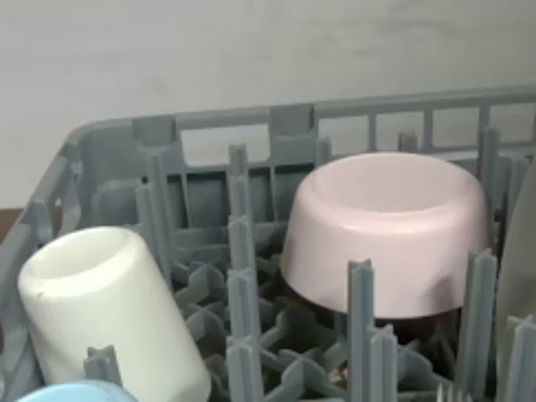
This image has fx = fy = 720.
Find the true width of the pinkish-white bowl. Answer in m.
0.097 metres.
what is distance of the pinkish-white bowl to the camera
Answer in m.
0.354 metres.
